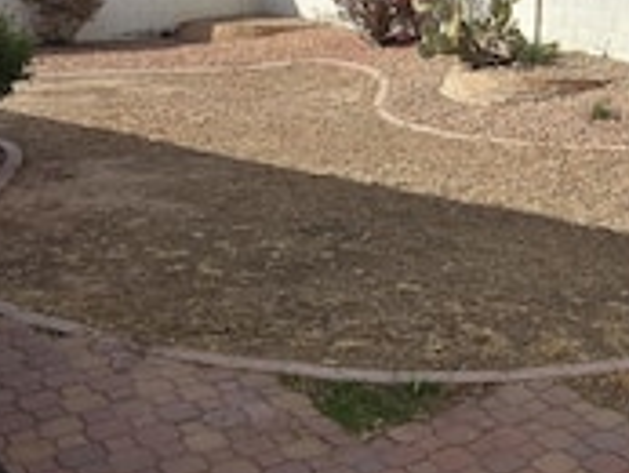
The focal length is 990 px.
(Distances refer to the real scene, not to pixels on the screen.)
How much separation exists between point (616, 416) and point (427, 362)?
2.94 feet

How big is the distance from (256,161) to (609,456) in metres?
5.28

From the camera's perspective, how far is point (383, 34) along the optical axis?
47.3 feet

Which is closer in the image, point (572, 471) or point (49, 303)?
point (572, 471)

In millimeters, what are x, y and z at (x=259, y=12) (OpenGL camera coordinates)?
(-912, 4166, -18682)

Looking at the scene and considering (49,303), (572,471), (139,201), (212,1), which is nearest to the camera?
(572,471)

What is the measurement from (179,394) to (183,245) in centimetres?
202

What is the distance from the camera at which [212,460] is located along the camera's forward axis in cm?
364

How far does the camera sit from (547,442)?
3.59 metres

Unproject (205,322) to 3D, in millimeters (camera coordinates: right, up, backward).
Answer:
(-461, -382, -4882)

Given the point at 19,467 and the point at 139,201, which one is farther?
the point at 139,201

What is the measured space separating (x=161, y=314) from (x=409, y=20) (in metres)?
10.3

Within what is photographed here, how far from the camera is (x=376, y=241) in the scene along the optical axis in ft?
19.9

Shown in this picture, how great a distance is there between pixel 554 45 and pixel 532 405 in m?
7.80

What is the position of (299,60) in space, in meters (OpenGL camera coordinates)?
(-0.13, 2.49, -14.09)

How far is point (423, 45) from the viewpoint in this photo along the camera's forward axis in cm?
1224

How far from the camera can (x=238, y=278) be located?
5488 mm

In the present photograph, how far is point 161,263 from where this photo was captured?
574 centimetres

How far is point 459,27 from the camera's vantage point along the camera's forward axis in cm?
1089

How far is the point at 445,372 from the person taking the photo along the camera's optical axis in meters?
4.20

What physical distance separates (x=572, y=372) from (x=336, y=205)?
306 cm

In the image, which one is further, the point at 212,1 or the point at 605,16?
the point at 212,1

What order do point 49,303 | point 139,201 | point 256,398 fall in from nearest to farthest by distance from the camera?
point 256,398 < point 49,303 < point 139,201
